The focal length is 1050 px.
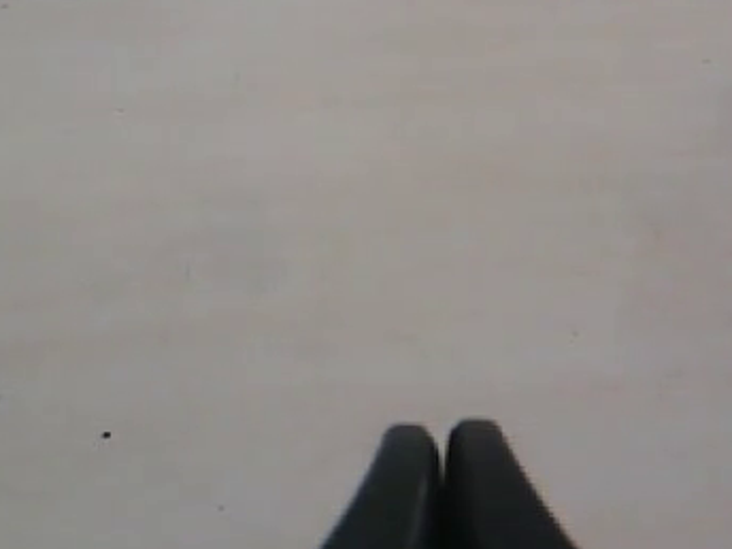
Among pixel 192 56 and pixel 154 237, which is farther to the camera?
pixel 192 56

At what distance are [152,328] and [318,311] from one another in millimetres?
64

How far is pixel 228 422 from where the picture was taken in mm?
373

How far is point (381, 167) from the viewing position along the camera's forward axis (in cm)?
49.4

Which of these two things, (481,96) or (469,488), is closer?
(469,488)

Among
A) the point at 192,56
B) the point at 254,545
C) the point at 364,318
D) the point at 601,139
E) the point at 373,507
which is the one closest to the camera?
the point at 373,507

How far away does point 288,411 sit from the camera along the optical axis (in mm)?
375

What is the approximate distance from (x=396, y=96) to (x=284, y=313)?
0.176 meters

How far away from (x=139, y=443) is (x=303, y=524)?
70 millimetres

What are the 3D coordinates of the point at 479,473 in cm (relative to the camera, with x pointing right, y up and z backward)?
(1.1, -1.9, -10.3)

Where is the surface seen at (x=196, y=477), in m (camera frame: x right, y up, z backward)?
(-0.055, -0.066, -0.355)

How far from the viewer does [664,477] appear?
335mm

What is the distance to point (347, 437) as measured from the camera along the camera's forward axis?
14.25 inches

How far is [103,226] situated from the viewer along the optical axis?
474mm

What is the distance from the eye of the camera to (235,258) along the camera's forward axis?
1.467 feet

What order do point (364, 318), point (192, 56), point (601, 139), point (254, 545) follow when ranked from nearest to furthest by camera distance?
1. point (254, 545)
2. point (364, 318)
3. point (601, 139)
4. point (192, 56)

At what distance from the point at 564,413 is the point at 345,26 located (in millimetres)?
332

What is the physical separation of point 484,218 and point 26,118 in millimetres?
255

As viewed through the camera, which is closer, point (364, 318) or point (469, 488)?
point (469, 488)

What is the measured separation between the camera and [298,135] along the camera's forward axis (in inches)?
20.58

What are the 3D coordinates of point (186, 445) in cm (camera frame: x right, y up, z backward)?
(-6.0, -5.8, -36.7)

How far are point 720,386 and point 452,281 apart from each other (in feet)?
0.370

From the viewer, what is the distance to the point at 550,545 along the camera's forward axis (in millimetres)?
90
